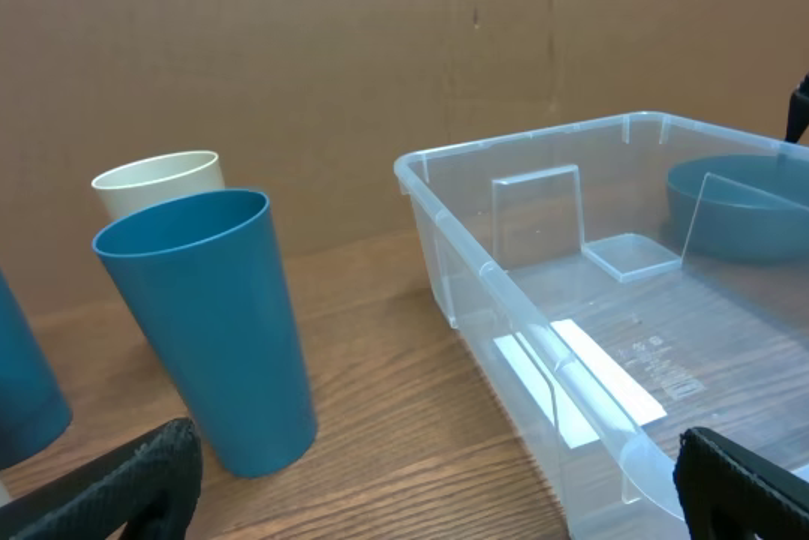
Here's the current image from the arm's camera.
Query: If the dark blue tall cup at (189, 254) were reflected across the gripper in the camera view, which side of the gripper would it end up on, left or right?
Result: right
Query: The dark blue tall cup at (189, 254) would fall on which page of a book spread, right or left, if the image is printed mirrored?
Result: right
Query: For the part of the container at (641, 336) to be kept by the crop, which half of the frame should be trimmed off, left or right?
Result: left
